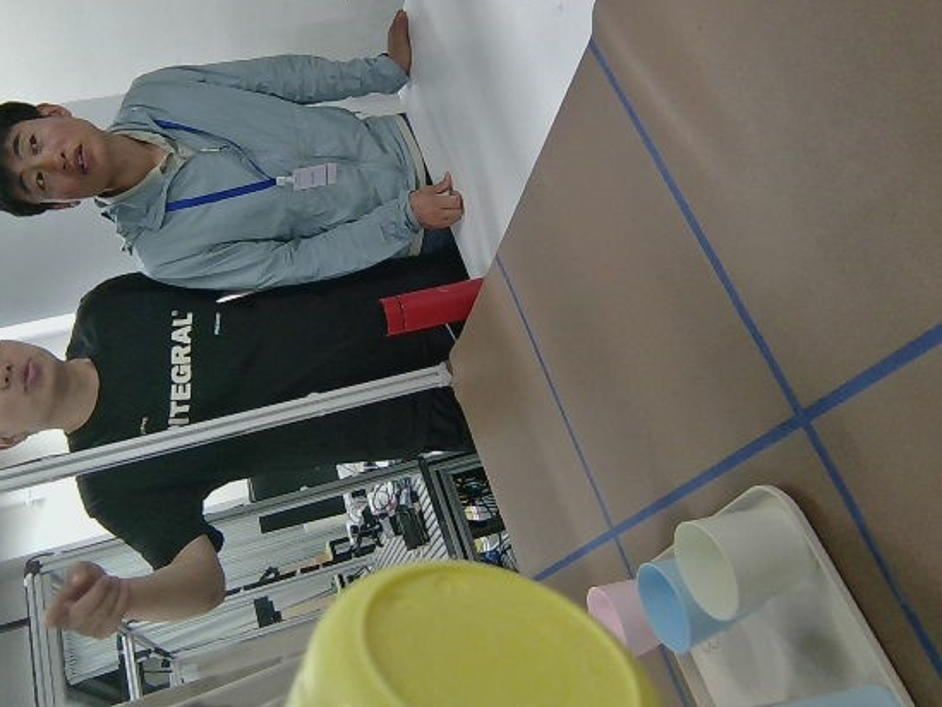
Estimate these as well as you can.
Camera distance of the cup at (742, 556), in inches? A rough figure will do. 23 inches from the camera.
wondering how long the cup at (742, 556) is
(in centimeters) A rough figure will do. Around 10 centimeters long.
